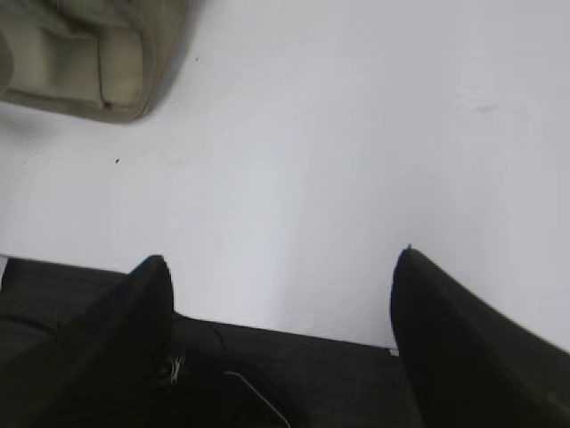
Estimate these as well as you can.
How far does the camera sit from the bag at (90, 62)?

259mm

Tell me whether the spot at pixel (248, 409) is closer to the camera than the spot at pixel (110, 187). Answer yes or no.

no

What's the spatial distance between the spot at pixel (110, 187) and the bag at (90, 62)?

76mm

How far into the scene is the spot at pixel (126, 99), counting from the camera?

268mm

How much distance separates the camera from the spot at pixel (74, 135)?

290mm

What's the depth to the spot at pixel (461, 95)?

276mm

